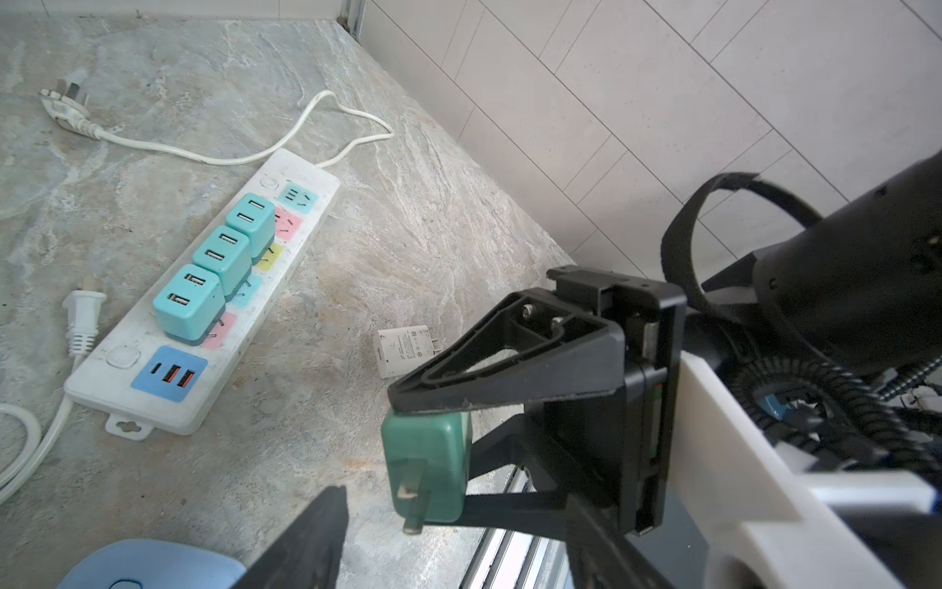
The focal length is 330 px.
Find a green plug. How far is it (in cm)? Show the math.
Position in the image: (428, 458)
Edges: (387, 471), (467, 474)
Size in the image = √((467 − 387)² + (474 − 471)²) = 80 px
Physical size ≈ 3.0 cm
Depth = focal length × physical size / size in the image = 330 × 3.0 / 80 = 12.4 cm
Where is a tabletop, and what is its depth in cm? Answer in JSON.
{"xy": [408, 203], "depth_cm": 49.3}
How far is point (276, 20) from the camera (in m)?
0.56
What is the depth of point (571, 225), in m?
0.68
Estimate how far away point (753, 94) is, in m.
0.45
